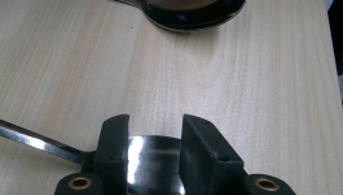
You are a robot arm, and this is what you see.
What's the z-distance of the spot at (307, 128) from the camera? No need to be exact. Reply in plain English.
The estimated depth of the spot at (307, 128) from the camera is 0.14 m.
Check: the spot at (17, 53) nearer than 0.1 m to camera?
No
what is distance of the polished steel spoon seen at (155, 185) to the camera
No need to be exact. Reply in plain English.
From the viewpoint of this photo, the polished steel spoon seen at (155, 185) is 0.09 m away.
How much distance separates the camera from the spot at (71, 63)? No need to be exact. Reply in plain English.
The distance from the camera to the spot at (71, 63) is 0.13 m.
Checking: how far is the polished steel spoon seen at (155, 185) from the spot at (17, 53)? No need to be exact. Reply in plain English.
Taking depth into account, the polished steel spoon seen at (155, 185) and the spot at (17, 53) are 0.09 m apart.
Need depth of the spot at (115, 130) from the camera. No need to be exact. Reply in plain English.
From where the picture was taken, the spot at (115, 130) is about 0.08 m away.
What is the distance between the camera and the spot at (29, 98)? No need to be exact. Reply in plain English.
The spot at (29, 98) sits 0.12 m from the camera.
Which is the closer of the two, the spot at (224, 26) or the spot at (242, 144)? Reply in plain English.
In this photo, of the spot at (224, 26) and the spot at (242, 144), the one closer to the camera is the spot at (242, 144).
